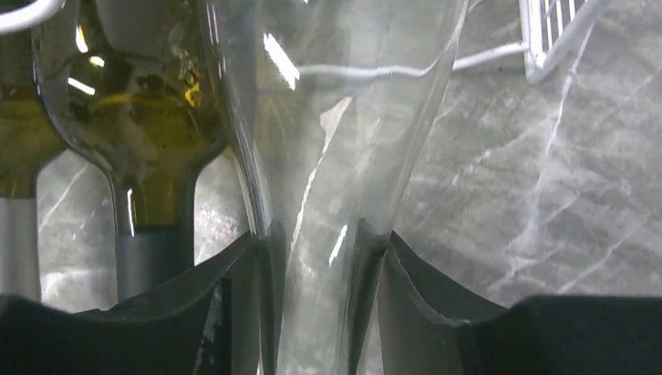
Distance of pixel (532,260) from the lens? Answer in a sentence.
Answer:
I'd say 6.2 inches.
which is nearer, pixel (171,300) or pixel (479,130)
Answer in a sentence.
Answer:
The closer one is pixel (171,300).
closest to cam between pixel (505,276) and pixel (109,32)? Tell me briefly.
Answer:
Should be pixel (109,32).
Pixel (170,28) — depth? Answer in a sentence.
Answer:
Its depth is about 5.2 inches.
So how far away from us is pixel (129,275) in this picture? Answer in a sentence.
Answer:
I'd say 5.7 inches.
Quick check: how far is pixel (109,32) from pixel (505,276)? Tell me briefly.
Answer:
Somewhere around 6.8 inches.
